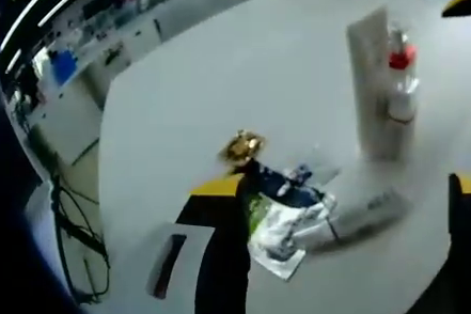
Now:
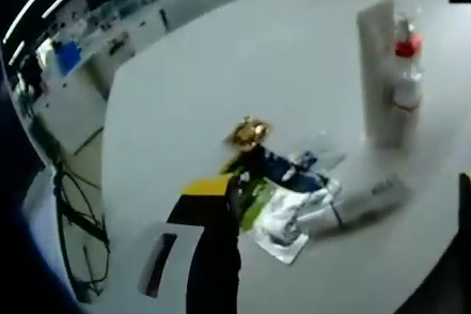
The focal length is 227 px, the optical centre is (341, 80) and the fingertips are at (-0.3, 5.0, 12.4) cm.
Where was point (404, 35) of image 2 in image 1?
[397, 46]
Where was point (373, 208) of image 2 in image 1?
[369, 223]
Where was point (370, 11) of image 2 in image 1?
[361, 23]
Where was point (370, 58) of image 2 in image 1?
[362, 71]
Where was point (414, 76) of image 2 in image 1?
[409, 87]
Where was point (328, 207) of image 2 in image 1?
[323, 222]
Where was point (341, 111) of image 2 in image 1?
[335, 123]
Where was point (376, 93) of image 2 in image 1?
[370, 105]
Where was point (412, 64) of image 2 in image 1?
[407, 75]
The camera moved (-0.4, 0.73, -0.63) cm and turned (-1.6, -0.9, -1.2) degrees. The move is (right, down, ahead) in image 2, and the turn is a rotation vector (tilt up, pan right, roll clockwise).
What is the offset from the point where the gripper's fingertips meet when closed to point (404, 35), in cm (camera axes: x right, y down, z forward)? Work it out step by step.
Same point in image 1: (397, 46)
Lens distortion: small
Corrected for the turn = (397, 46) rotated by (1.6, 0.9, 1.2) degrees = (402, 41)
Parallax in y = 41 − 35 = 6 px, too small to triangulate
Depth by eye ≈ 23.5 cm
Right of the camera ≈ 6.8 cm
Down from the camera ≈ -4.8 cm
From the fingertips = (right, down, depth) − fingertips = (6.8, -4.8, 23.5) − (-0.3, 5.0, 12.4) = (7.1, -9.8, 11.1) cm
Between the fingers? no
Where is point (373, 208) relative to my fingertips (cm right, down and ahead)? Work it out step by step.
Same point in image 1: (369, 223)
Lens distortion: too large to triangulate
Depth by eye ≈ 20.3 cm
Right of the camera ≈ 3.2 cm
Down from the camera ≈ 13.1 cm
From the fingertips = (right, down, depth) − fingertips = (3.2, 13.1, 20.3) − (-0.3, 5.0, 12.4) = (3.5, 8.1, 7.9) cm
Between the fingers? no
